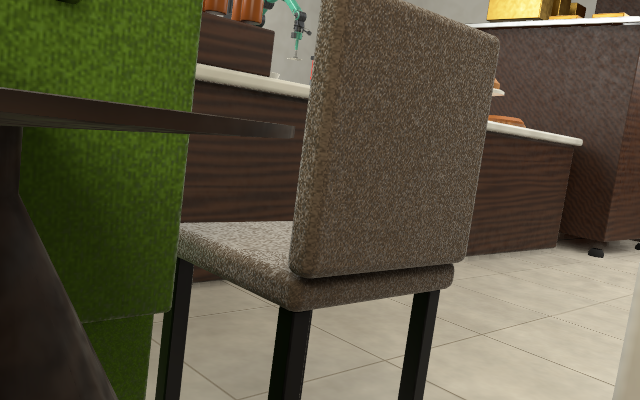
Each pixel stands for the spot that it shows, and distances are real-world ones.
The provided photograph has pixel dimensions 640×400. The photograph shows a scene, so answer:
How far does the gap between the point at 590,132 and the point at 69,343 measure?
505.1 centimetres

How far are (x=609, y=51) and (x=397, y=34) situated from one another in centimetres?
453.8

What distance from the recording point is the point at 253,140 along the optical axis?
8.598 feet

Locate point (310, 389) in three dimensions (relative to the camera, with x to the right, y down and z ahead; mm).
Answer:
(-27, 536, 1679)

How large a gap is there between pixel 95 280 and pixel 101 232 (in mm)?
72

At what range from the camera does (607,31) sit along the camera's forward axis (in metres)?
4.79

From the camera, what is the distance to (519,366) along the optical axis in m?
2.08

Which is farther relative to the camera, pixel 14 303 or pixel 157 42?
pixel 157 42

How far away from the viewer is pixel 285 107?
2710 mm

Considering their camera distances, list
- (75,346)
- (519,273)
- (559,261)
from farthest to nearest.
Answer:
(559,261) → (519,273) → (75,346)

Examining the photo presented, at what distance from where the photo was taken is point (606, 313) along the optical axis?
2.99 meters

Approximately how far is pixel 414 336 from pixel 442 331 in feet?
3.95

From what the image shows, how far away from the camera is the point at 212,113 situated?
96.64 inches

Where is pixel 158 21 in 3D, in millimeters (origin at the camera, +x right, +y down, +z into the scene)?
(-237, -262, 870)

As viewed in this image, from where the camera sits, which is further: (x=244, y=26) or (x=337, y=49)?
(x=244, y=26)

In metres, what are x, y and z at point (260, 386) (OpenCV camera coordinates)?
(-0.166, 0.520, 1.657)

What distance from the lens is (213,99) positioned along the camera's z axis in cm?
244.6

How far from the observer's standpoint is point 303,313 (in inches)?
37.59

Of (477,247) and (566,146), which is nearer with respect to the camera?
(477,247)

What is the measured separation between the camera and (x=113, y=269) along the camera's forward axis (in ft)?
2.92

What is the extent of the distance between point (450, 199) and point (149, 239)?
0.55 m

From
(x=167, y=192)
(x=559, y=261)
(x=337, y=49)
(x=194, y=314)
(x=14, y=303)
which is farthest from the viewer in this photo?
(x=559, y=261)

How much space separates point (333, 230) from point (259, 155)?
5.869 ft
